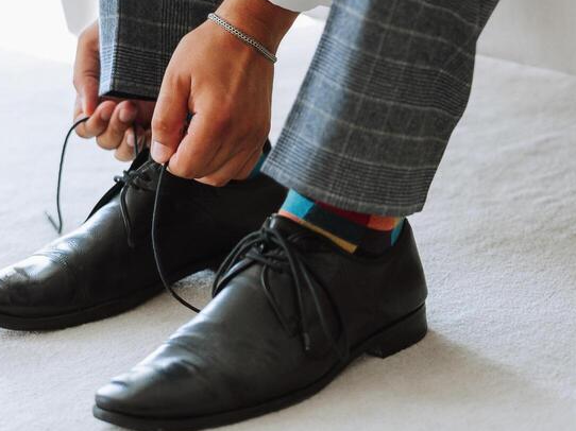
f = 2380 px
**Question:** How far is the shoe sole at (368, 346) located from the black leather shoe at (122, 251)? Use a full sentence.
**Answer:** The distance of the shoe sole at (368, 346) from the black leather shoe at (122, 251) is about 24 centimeters.

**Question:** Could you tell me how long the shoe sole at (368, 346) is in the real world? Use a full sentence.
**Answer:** From one end to the other, the shoe sole at (368, 346) is roughly 26 centimeters.

